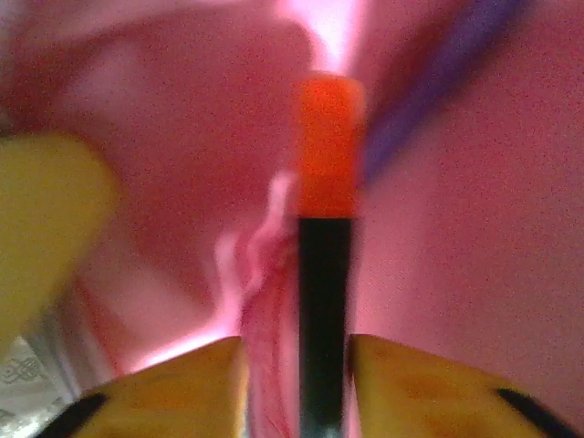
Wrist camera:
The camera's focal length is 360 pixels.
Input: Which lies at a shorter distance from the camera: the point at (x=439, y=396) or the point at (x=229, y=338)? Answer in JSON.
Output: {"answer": "point at (x=439, y=396)"}
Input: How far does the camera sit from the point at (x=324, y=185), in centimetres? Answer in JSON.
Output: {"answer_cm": 6.2}
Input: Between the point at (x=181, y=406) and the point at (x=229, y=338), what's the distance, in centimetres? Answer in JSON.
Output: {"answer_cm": 2.9}
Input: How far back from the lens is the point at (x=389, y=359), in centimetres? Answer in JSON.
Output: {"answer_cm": 7.6}
